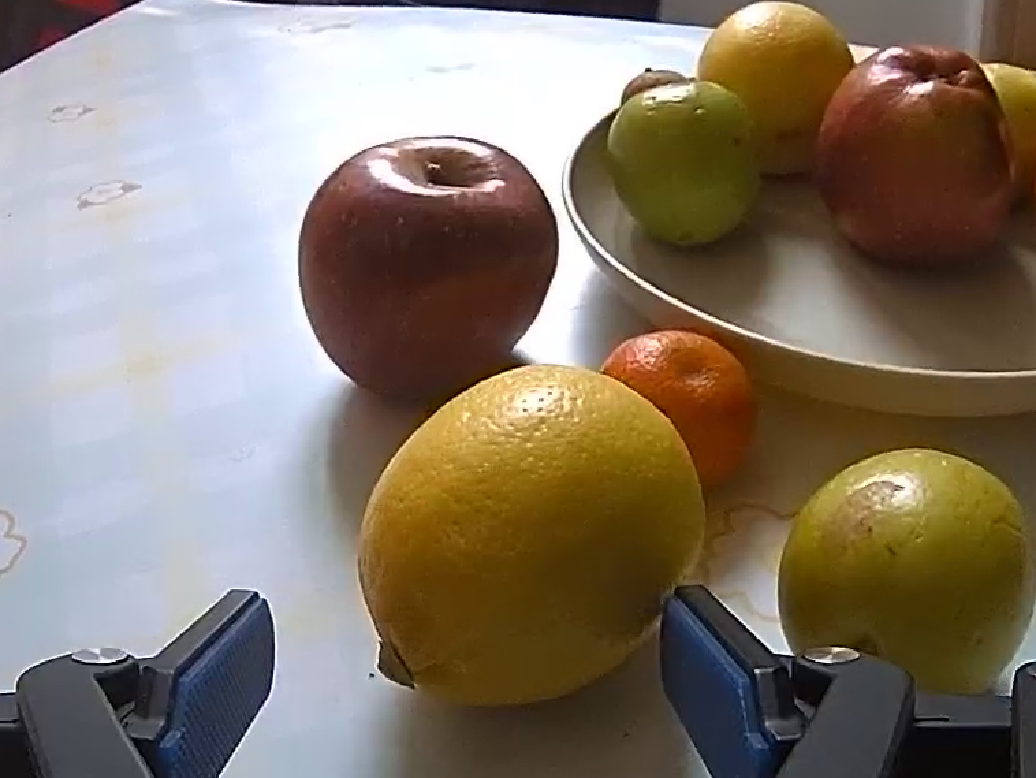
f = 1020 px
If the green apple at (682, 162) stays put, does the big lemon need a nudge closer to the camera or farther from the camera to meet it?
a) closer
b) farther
b
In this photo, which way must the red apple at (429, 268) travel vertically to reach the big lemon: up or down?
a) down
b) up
a
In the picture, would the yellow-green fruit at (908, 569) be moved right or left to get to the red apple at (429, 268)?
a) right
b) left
b
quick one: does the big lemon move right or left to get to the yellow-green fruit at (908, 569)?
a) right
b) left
a
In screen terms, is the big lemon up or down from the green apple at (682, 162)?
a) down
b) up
a
